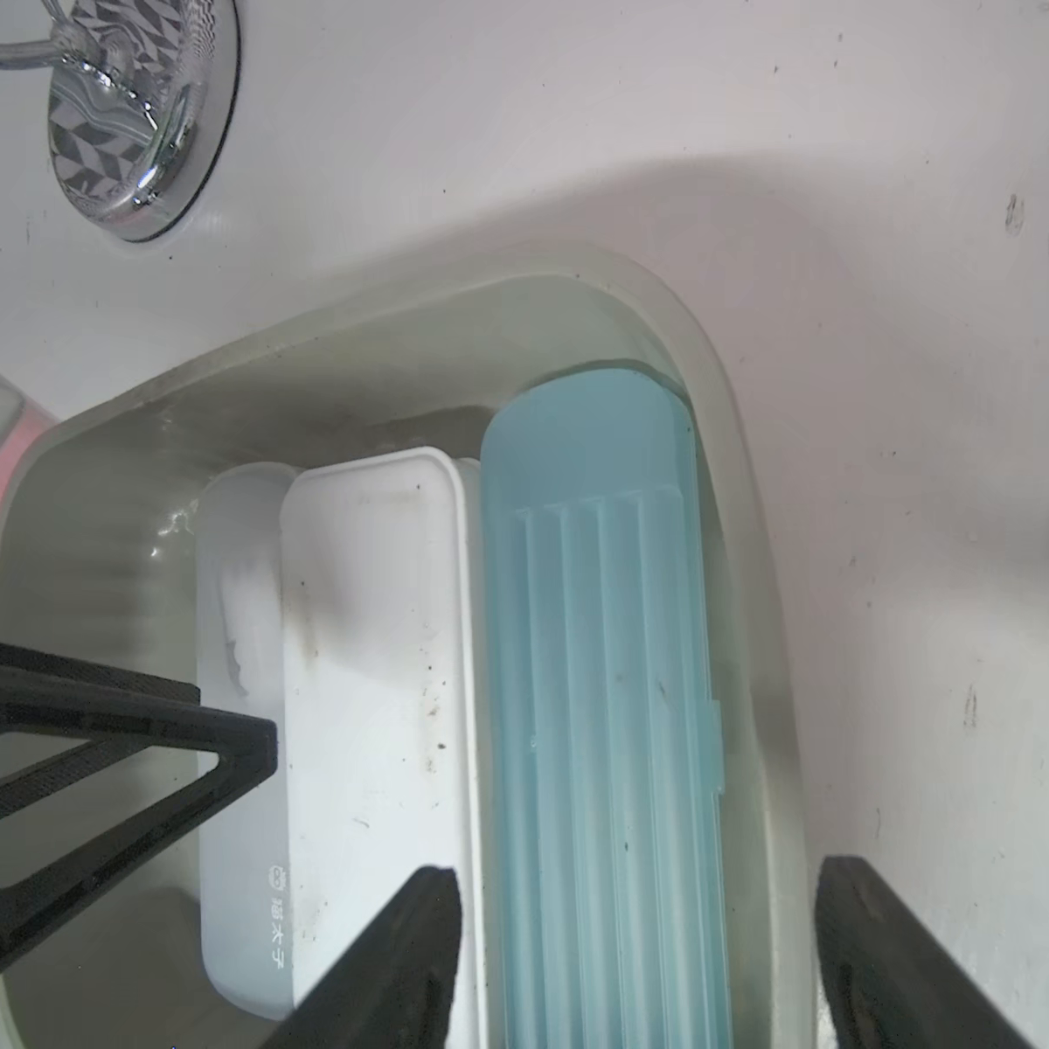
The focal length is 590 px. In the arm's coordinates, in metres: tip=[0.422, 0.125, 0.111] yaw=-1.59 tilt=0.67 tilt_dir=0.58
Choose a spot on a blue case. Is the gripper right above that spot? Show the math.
Blue case: at (599, 682)
Going straight down, the gripper lands at: (714, 766)
Offset right in the picture ≈ -0.033 m
Offset up in the picture ≈ 0.018 m
Picture right, in the arm's axes = (cos(yaw), sin(yaw)) = (cos(-1.59), sin(-1.59)) = (-0.019, -1.000)
Picture up, in the arm's axes = (-sin(yaw), cos(yaw)) = (1.000, -0.019)
Move = offset right × picture right + offset up × picture up = -0.033 × (-0.019, -1.000) + 0.018 × (1.000, -0.019) = (0.019, 0.033) m
New position = tip + move = (0.422, 0.125) + (0.019, 0.033) = (0.441, 0.158) m
Distance to move = √(0.019² + 0.033²) = 0.038 m
Lined up (within 0.02 m)? 0.038 ≥ 0.02, so no
